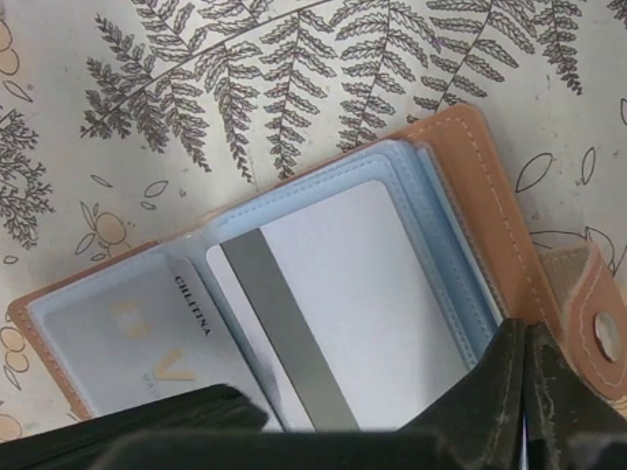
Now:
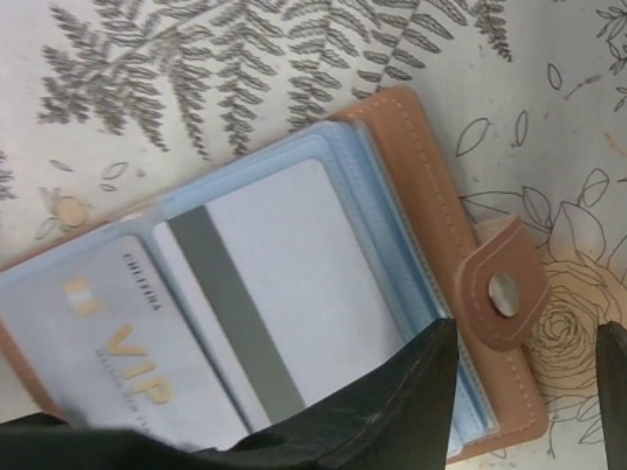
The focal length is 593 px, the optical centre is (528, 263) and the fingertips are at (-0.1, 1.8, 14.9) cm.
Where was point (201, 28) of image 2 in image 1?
[250, 45]
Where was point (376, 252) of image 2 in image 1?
[440, 280]
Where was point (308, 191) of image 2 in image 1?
[371, 215]
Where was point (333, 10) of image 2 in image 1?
[391, 31]
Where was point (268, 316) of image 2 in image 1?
[325, 343]
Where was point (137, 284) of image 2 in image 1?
[188, 308]
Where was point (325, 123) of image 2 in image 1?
[387, 142]
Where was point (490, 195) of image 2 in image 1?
[551, 235]
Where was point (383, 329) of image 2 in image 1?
[444, 357]
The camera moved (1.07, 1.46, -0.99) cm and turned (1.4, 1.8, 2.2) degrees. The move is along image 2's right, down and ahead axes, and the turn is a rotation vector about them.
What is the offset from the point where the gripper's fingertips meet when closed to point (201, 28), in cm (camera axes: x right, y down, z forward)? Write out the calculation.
In image 1: (250, 45)
Lens distortion: small
Corrected for the turn = (250, 45) rotated by (-1.4, -1.8, -2.2) degrees = (221, 69)
Disparity in y = 69 − 28 = 41 px
Pixels from centre = 69 − 263 = -194 px
Depth = (focal length × move down − pixels from centre × move ahead) ÷ disparity = (593 × 1.46 − (-194) × (-0.99)) ÷ 41 = (865.78 − 192.06) ÷ 41 = 673.72 ÷ 41 = 16.4 cm
Right of the camera ≈ -9.2 cm
Down from the camera ≈ -6.6 cm
From the fingertips = (right, down, depth) − fingertips = (-9.2, -6.6, 16.4) − (-0.1, 1.8, 14.9) = (-9.1, -8.4, 1.5) cm
Between the fingers? no
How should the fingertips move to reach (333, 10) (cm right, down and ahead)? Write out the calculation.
In image 1: (391, 31)
Lens distortion: small
Corrected for the turn = (391, 31) rotated by (-1.4, -1.8, -2.2) degrees = (364, 52)
Disparity in y = 52 − 10 = 42 px
Pixels from centre = 52 − 263 = -211 px
Depth = (focal length × move down − pixels from centre × move ahead) ÷ disparity = (593 × 1.46 − (-211) × (-0.99)) ÷ 42 = (865.78 − 208.89) ÷ 42 = 656.89 ÷ 42 = 15.6 cm
Right of the camera = (x − centre x) × depth ÷ focal length = (333 − 528) × 15.6 ÷ 593 = -5.1 cm
Down from the camera = (y − centre y) × depth ÷ focal length = (10 − 263) × 15.6 ÷ 593 = -6.7 cm
From the fingertips = (right, down, depth) − fingertips = (-5.1, -6.7, 15.6) − (-0.1, 1.8, 14.9) = (-5.0, -8.5, 0.7) cm
Between the fingers? no
